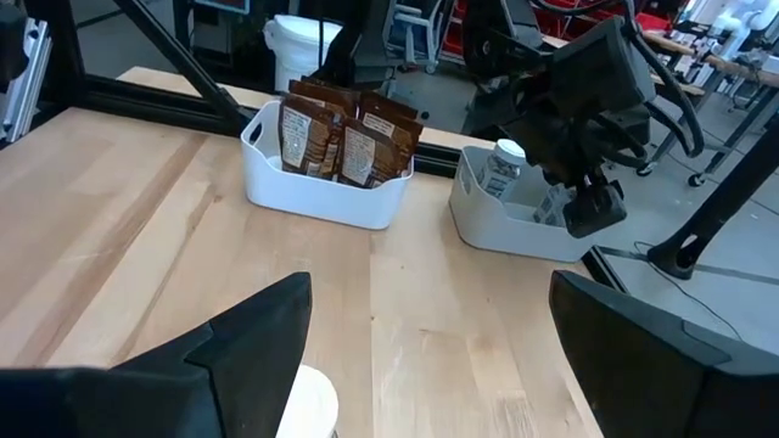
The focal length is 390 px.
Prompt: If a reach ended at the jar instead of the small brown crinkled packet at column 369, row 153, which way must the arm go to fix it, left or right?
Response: Left

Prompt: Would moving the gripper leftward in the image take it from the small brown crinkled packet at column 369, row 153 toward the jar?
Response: No

